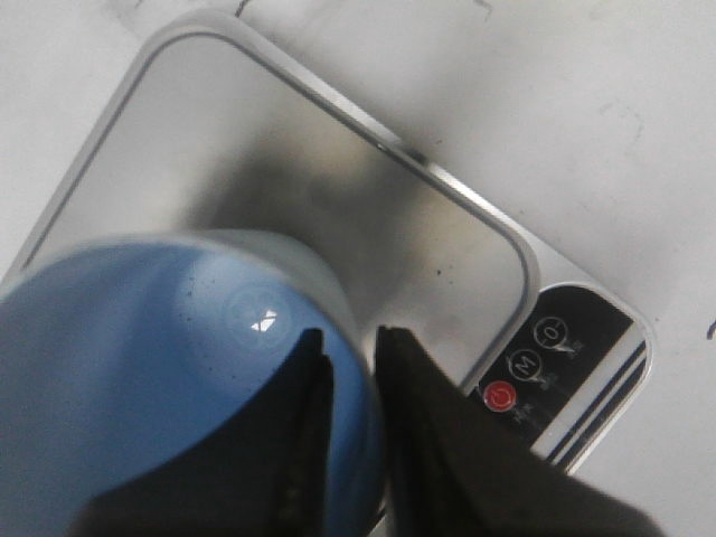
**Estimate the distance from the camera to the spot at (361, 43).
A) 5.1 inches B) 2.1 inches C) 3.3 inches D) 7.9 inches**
D

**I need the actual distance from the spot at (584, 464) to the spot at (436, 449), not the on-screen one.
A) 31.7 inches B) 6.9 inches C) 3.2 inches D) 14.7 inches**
B

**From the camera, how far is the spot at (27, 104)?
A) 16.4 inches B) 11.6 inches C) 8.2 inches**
C

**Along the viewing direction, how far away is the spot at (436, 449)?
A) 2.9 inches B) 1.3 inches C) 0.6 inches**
A

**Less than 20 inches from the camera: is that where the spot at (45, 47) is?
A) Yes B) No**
A

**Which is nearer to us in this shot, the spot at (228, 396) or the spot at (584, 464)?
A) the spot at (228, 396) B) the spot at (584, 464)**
A

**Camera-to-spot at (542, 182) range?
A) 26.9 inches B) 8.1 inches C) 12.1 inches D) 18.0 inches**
B

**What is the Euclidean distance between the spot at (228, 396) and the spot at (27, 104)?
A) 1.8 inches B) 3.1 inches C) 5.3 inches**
C

